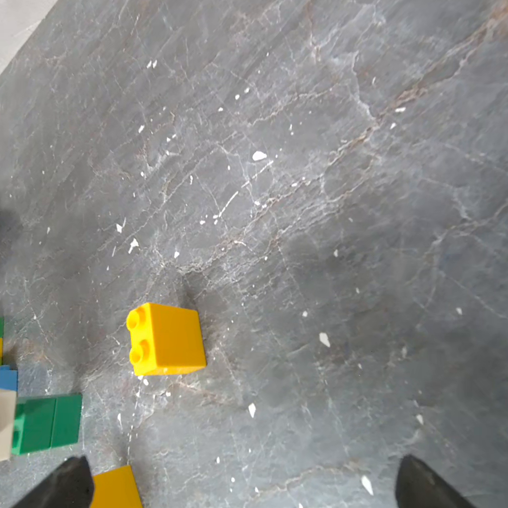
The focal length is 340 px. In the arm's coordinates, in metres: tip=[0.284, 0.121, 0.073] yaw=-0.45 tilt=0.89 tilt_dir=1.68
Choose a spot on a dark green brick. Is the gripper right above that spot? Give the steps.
Dark green brick: pixel (67, 421)
Going straight down, the gripper lands at: (330, 439)
Gap right in the picture ≈ -0.188 m
Gap up in the picture ≈ -0.005 m (as if seen from straight overhead; perspective puts the point's pixel above the landing spot)
Picture right, in the arm's axes = (cos(yaw), sin(yaw)) = (cos(-0.45), sin(-0.45)) = (0.900, -0.435)
Picture up, in the arm's axes = (-sin(yaw), cos(yaw)) = (0.435, 0.900)
Move = gap right × picture right + gap up × picture up = -0.188 × (0.900, -0.435) + (-0.005) × (0.435, 0.900) = (-0.171, 0.077) m
Goal = tip + move = (0.284, 0.121) + (-0.171, 0.077) = (0.113, 0.198) m
Distance to move = √((-0.171)² + 0.077²) = 0.188 m
Lined up (within 0.02 m)? 0.188 ≥ 0.02, so no
